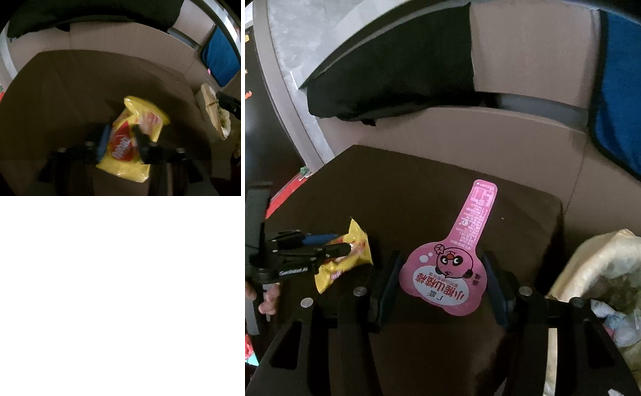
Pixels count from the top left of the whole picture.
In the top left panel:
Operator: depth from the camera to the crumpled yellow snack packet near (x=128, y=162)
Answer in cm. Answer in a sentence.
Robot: Measured from the camera, the crumpled yellow snack packet near (x=128, y=162) is 8.7 cm away.
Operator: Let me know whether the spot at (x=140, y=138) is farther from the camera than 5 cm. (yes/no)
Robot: Yes.
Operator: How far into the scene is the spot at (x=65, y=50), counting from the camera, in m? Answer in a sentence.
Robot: In this image, the depth of the spot at (x=65, y=50) is roughly 0.235 m.
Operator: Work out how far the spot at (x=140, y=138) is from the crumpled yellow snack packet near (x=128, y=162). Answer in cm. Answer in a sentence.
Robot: The crumpled yellow snack packet near (x=128, y=162) lies at a distance from the spot at (x=140, y=138) of about 3.3 cm.
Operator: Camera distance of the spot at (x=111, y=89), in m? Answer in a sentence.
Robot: Along the camera's viewing axis, the spot at (x=111, y=89) is 0.169 m out.
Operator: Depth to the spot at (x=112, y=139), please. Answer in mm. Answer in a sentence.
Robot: In this image, the depth of the spot at (x=112, y=139) is roughly 96 mm.
